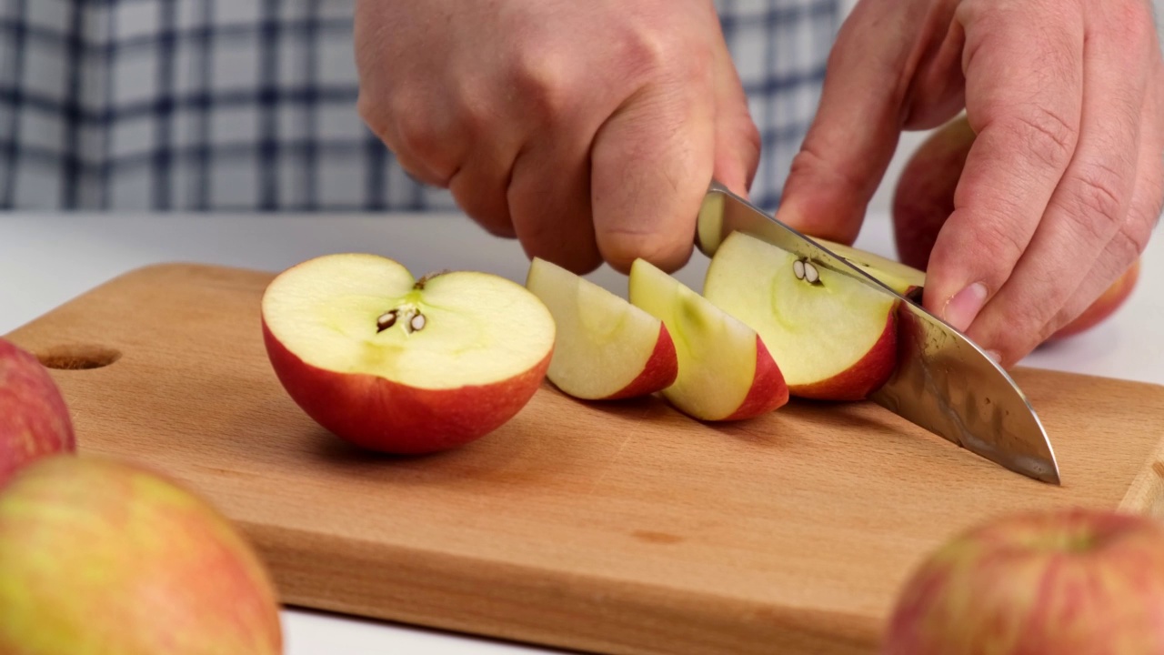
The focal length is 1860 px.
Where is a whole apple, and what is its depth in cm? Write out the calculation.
Location: (936, 206)
Opposite edges: (903, 169), (1110, 314)
Span in the image = √((1110 − 903)² + (314 − 169)²) = 253 px
Physical span ≈ 7.9 cm
Depth = focal length × physical span / span in the image = 1860 × 7.9 / 253 = 58.1 cm
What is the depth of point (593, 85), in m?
0.530
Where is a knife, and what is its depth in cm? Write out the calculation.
Location: (926, 357)
Opposite edges: (709, 189), (1058, 472)
Span in the image = √((1058 − 709)² + (472 − 189)²) = 449 px
Physical span ≈ 11.4 cm
Depth = focal length × physical span / span in the image = 1860 × 11.4 / 449 = 47.2 cm
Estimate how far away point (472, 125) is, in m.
0.550
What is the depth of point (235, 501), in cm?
41.3
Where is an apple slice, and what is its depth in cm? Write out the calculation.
Location: (404, 351)
Opposite edges: (265, 332), (546, 367)
Span in the image = √((546 − 265)² + (367 − 332)²) = 283 px
Physical span ≈ 6.6 cm
Depth = focal length × physical span / span in the image = 1860 × 6.6 / 283 = 43.4 cm
